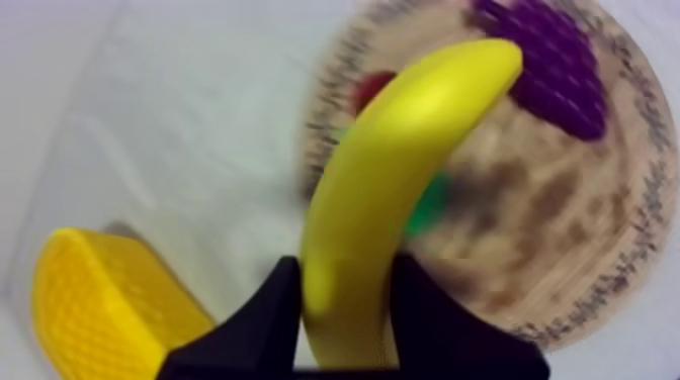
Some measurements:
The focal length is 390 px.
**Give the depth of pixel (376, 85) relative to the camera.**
297 mm, roughly.

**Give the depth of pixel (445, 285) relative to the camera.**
328 mm, roughly.

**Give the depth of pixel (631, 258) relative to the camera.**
265 mm, roughly.

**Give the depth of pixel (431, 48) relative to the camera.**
325 mm, roughly.

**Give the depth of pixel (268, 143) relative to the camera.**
371 mm, roughly.

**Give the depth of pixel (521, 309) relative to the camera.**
301 mm, roughly.

